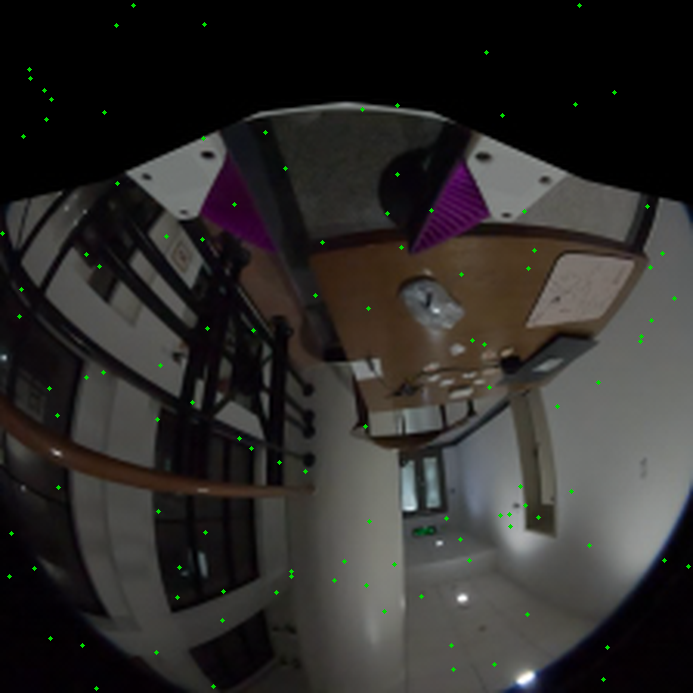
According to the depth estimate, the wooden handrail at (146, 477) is 0.35 m from the camera.
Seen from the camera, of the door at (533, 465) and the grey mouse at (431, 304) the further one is the door.
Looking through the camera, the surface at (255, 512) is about 5.00 m away.
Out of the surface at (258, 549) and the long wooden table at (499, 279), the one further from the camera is the surface at (258, 549).
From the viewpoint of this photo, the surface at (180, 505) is 3.32 m away.
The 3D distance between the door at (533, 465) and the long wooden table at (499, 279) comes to 3.99 m.
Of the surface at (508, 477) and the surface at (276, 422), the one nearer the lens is the surface at (276, 422).
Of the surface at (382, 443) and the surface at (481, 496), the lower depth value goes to the surface at (382, 443).
